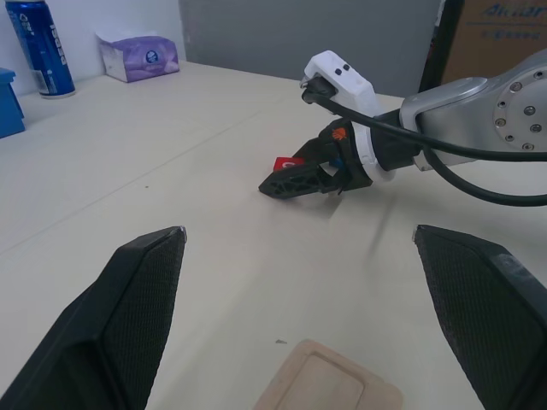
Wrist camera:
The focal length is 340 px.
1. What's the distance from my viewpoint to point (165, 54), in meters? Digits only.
0.747
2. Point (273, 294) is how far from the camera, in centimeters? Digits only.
24.5
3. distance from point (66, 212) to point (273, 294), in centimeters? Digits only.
23.0
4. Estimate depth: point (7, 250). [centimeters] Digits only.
28.6
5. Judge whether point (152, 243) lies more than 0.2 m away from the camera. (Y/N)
N
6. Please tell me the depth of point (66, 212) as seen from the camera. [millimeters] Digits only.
331
